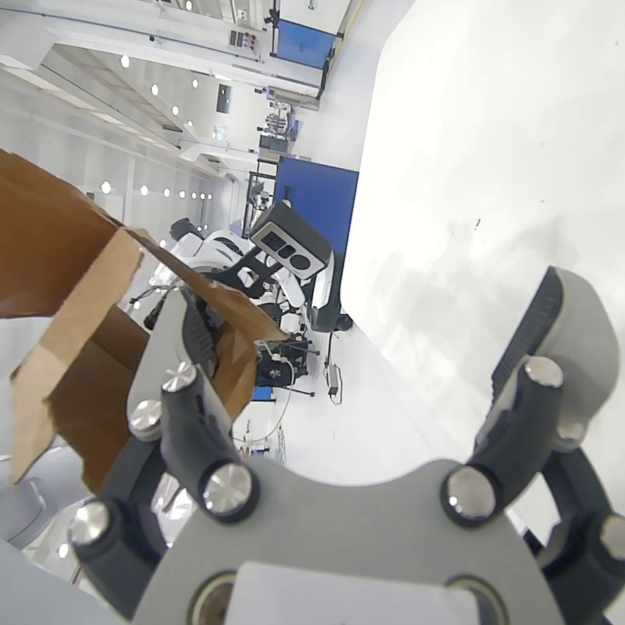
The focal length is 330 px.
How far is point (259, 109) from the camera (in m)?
6.152
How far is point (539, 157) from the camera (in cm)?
26.8
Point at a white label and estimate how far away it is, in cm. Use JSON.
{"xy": [285, 607], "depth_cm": 4.3}
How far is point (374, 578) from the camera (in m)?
0.047
